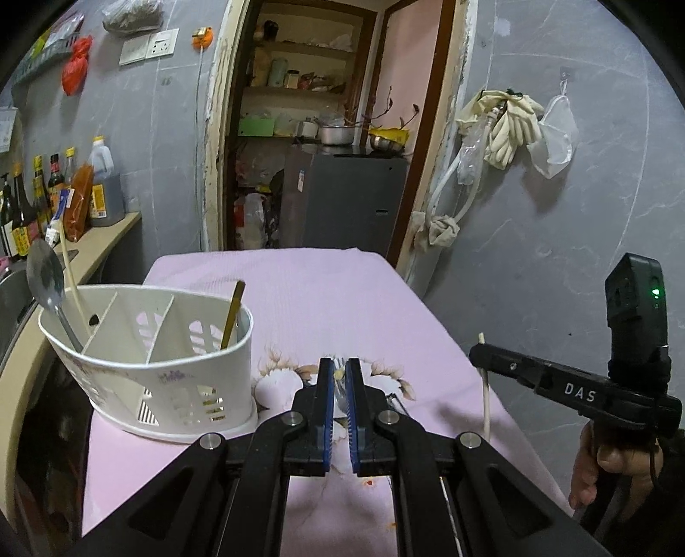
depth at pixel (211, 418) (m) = 0.166
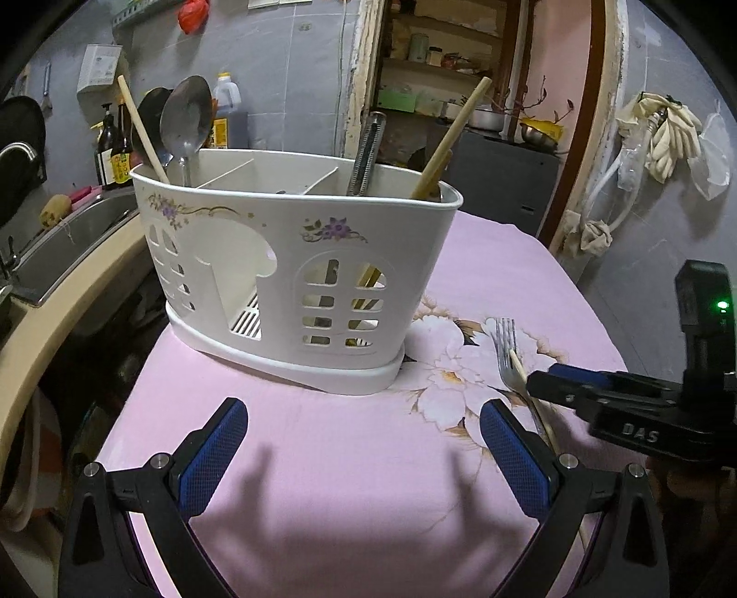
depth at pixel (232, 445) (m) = 0.090
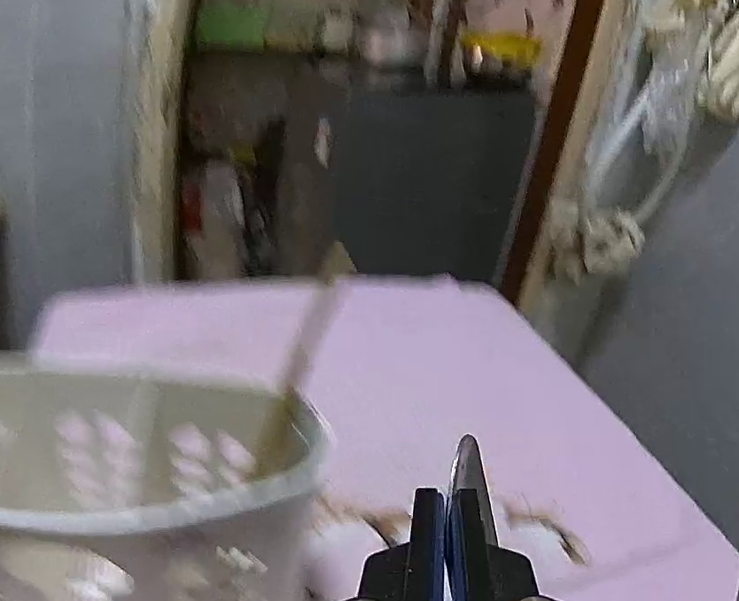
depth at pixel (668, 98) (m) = 0.702
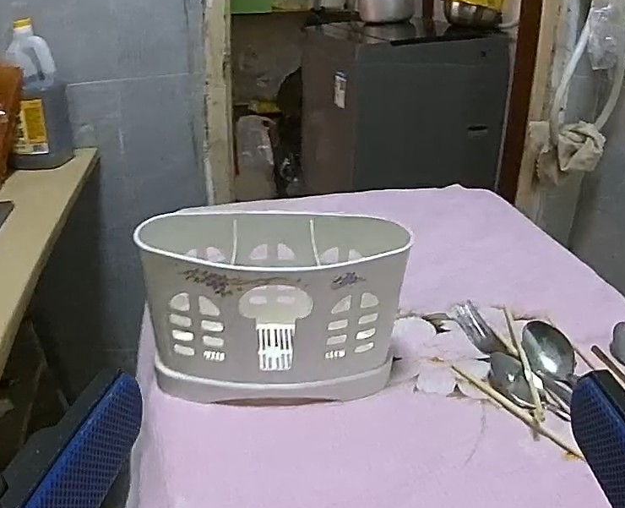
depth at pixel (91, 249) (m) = 0.979
